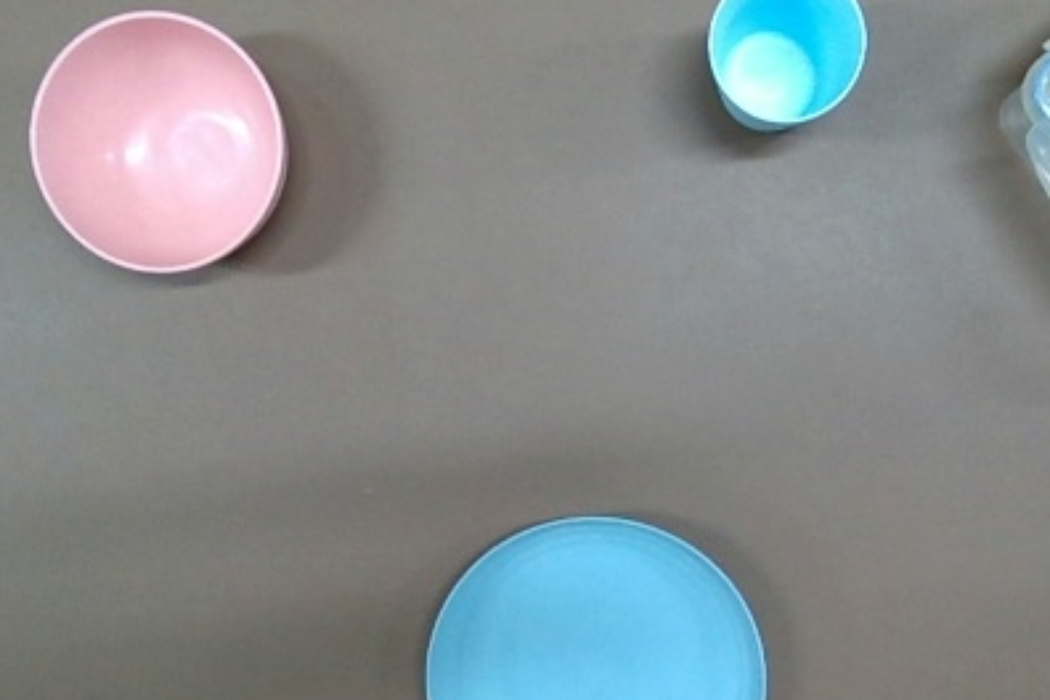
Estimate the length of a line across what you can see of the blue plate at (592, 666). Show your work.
True size: about 20.1 cm
Opposite edges: (428, 680), (764, 680)
Size in the image = 764 - 428 = 336 px
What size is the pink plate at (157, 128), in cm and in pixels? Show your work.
True size: about 13.7 cm
Opposite edges: (68, 230), (245, 54)
Size in the image = sqrt((245 - 68)^2 + (230 - 54)^2) = 250 px
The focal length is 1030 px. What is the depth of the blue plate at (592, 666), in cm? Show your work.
Distance = focal length * true size / size in the image = 1030 * 20.1 / 336 = 61.6 cm
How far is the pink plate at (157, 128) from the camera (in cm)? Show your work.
Distance = focal length * true size / size in the image = 1030 * 13.7 / 250 = 56.4 cm
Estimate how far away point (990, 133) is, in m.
0.578
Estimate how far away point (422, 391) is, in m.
0.606
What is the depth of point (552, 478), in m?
0.610
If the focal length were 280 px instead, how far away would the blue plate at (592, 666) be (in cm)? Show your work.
Distance = focal length * true size / size in the image = 280 * 20.1 / 336 = 16.8 cm
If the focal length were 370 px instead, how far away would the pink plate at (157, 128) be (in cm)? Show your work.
Distance = focal length * true size / size in the image = 370 * 13.7 / 250 = 20.3 cm
